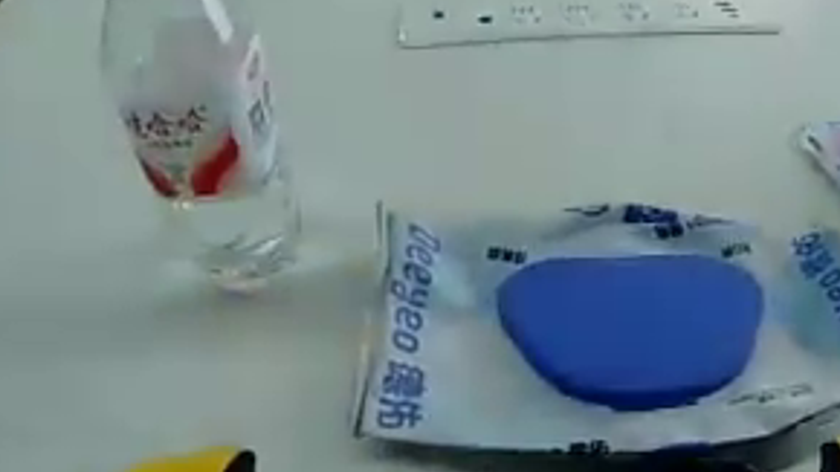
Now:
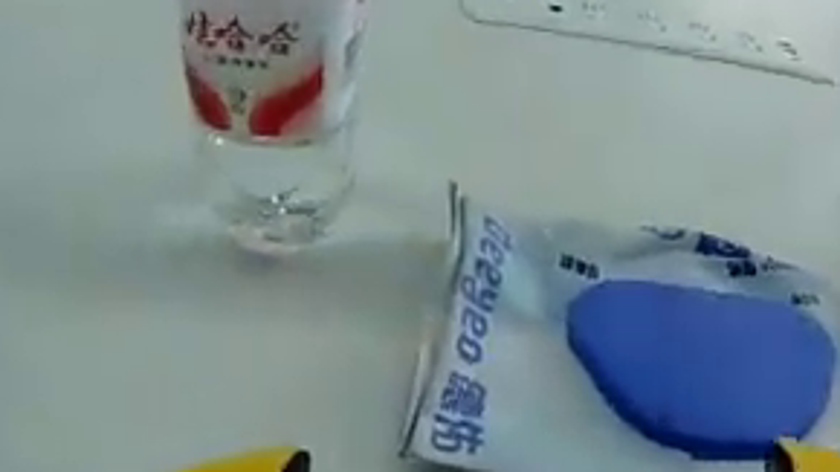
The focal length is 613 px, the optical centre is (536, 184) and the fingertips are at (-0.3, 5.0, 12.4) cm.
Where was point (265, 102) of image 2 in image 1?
[200, 170]
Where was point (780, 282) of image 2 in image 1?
[710, 237]
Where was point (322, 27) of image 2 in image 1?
[225, 104]
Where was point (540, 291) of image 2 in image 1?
[470, 282]
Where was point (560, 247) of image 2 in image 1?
[487, 241]
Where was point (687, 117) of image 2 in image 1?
[619, 96]
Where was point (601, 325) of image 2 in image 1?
[527, 304]
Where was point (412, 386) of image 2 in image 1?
[357, 379]
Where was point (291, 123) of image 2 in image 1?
[222, 182]
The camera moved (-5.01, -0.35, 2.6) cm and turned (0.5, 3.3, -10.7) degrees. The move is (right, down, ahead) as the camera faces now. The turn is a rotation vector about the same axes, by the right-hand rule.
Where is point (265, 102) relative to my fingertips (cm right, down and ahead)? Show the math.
In image 1: (200, 170)
Lens distortion: too large to triangulate
Depth ~ 15.8 cm
Right of the camera ~ -7.6 cm
Down from the camera ~ -2.3 cm
Offset = (right, down, depth) - fingertips = (-7.6, -2.3, 15.8) - (-0.3, 5.0, 12.4) = (-7.3, -7.3, 3.4) cm
Would the fingertips close on that exact spot? no
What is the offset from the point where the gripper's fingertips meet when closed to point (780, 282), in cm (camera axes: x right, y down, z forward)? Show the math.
In image 1: (710, 237)
Lens distortion: too large to triangulate
Depth ~ 25.4 cm
Right of the camera ~ 10.8 cm
Down from the camera ~ 4.3 cm
Offset = (right, down, depth) - fingertips = (10.8, 4.3, 25.4) - (-0.3, 5.0, 12.4) = (11.1, -0.7, 13.0) cm
Would the fingertips close on that exact spot? no
